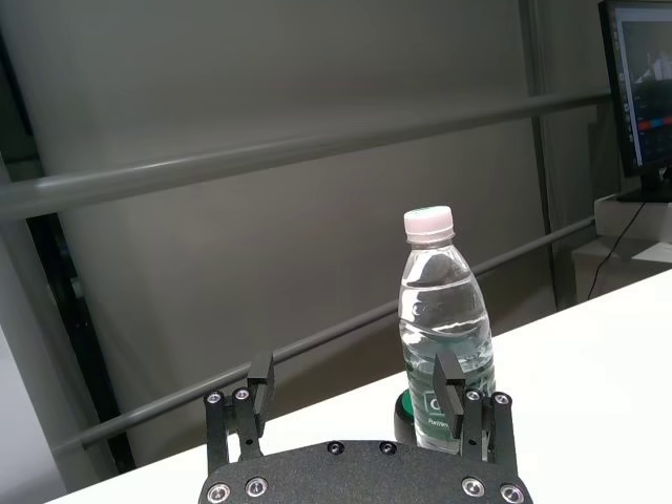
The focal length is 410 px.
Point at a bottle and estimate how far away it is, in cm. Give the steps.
Pixel: (442, 307)
Edges: (401, 336), (489, 323)
Span in the image = √((489 − 401)² + (336 − 323)²) = 89 px
Real span ≈ 5.9 cm
Distance from the camera = focal length × real span ÷ span in the image = 410 × 5.9 ÷ 89 = 27.2 cm
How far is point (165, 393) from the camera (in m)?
0.824
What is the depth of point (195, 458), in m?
0.424
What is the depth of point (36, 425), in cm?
41.2
